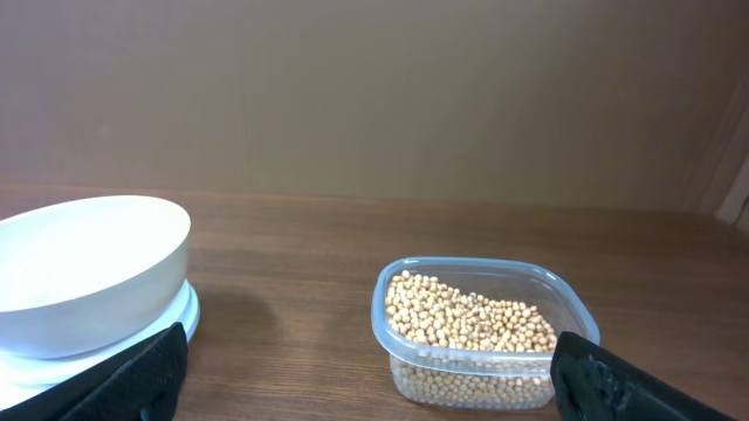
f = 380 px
Operator: How far are the fingers' ends from the white bowl @ (95, 250)?
1. 139 centimetres
2. 73 centimetres
3. 20 centimetres
4. 38 centimetres
Robot: 4. 38 centimetres
Operator: To point the jaws dead-on at the white scale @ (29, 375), how much should they move horizontally and vertically in the tool frame?
1. right 24 centimetres and down 14 centimetres
2. left 24 centimetres and down 14 centimetres
3. left 24 centimetres and up 14 centimetres
4. right 24 centimetres and up 14 centimetres
Robot: 2. left 24 centimetres and down 14 centimetres
Operator: What's the z-distance of the white scale from the camera?
1. 16 centimetres
2. 9 centimetres
3. 26 centimetres
Robot: 3. 26 centimetres
